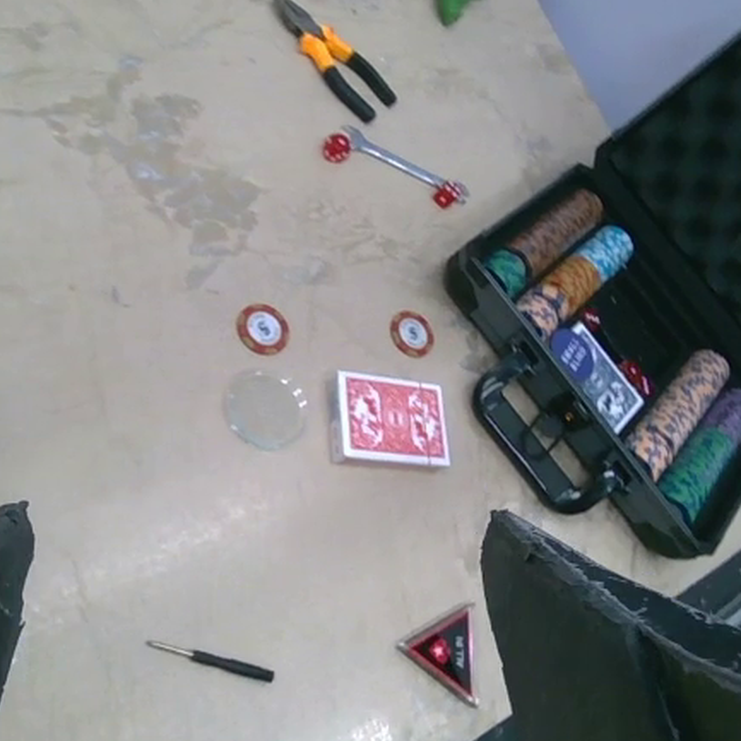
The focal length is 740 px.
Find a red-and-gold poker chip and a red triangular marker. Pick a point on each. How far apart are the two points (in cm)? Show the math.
Red-and-gold poker chip: pixel (262, 329), depth ≈ 53.6 cm
Red triangular marker: pixel (433, 646), depth ≈ 50.2 cm
Offset across the image ≈ 24.9 cm
Depth offset = 53.6 - 50.2 = 3.4 cm
Straight-line distance = √(offset across the image² + depth offset²) = √(24.9² + 3.4²) = 25.1 cm
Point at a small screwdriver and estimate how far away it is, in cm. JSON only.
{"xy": [242, 669], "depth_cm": 44.3}
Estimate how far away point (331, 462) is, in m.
0.524
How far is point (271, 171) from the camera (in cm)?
59.4
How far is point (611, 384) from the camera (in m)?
0.640
